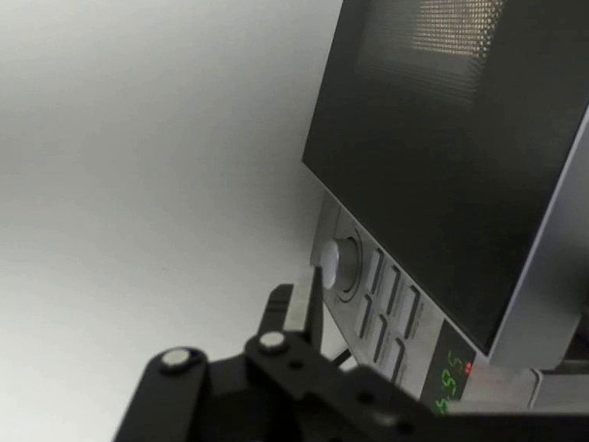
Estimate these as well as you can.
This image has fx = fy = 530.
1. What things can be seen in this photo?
A microwave with a knob, buttons and a green display, a pale wall, and a black gripper.
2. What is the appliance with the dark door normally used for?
It looks like a microwave oven, which is normally used for heating food.
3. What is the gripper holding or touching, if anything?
The gripper's tip is at the round knob on the control panel and seems to be touching it.
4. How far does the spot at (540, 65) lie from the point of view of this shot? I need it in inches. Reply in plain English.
Measured from the camera, the spot at (540, 65) is 5.9 inches away.
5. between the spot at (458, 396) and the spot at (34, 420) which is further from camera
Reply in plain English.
Ranking the spot at (458, 396) and the spot at (34, 420) by depth, the farther comes out as the spot at (34, 420).
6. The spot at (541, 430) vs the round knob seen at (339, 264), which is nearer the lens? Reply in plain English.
Between the round knob seen at (339, 264) and the spot at (541, 430), the nearer to the camera turns out to be the spot at (541, 430).
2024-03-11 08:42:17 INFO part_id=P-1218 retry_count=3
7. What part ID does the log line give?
The log line gives the part ID as P-1218.
